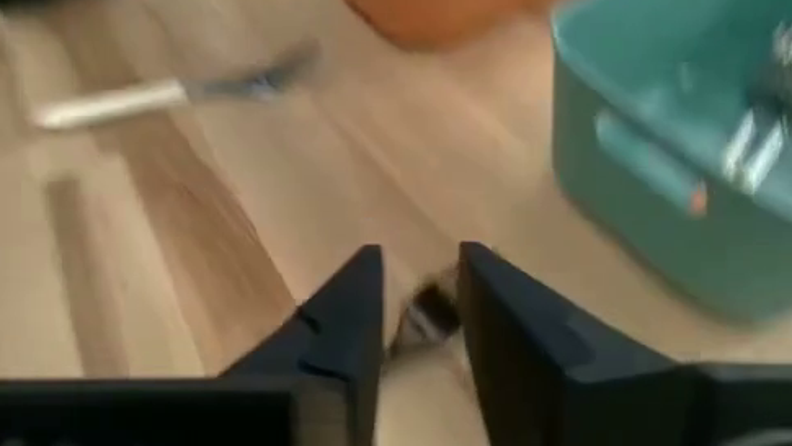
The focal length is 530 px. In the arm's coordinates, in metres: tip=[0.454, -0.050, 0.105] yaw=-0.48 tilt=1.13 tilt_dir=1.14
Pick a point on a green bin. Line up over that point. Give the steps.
Green bin: pixel (663, 35)
Spot straight below the gripper: (428, 441)
Error right in the picture ≈ 0.135 m
Error up in the picture ≈ 0.178 m
Picture right, in the arm's axes = (cos(yaw), sin(yaw)) = (cos(-0.48), sin(-0.48)) = (0.887, -0.462)
Picture up, in the arm's axes = (-sin(yaw), cos(yaw)) = (0.462, 0.887)
Move = error right × picture right + error up × picture up = 0.135 × (0.887, -0.462) + 0.178 × (0.462, 0.887) = (0.202, 0.096) m
New position = tip + move = (0.454, -0.050) + (0.202, 0.096) = (0.656, 0.046) m
Distance to move = √(0.202² + 0.096²) = 0.224 m
Lined up before moving (within 0.02 m)? 0.224 ≥ 0.02, so no
